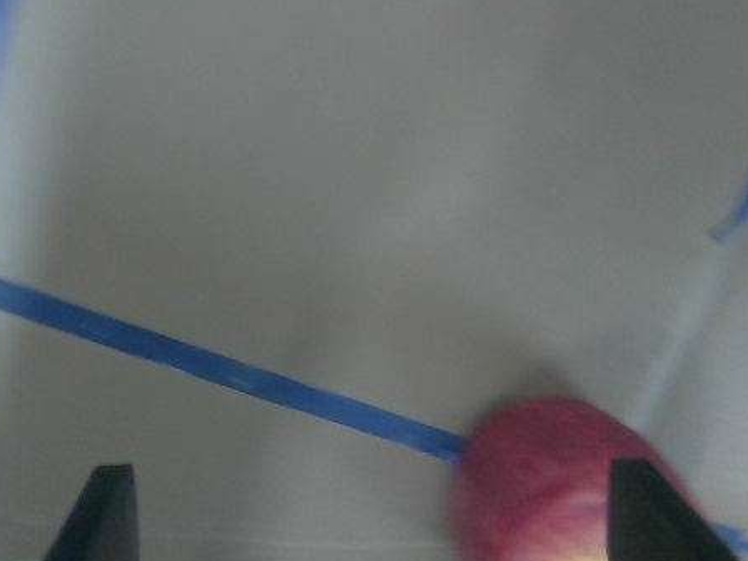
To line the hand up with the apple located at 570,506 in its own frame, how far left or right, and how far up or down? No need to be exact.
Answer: 0.06 m right, 0.04 m down
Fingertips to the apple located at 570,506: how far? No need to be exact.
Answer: 0.10 m
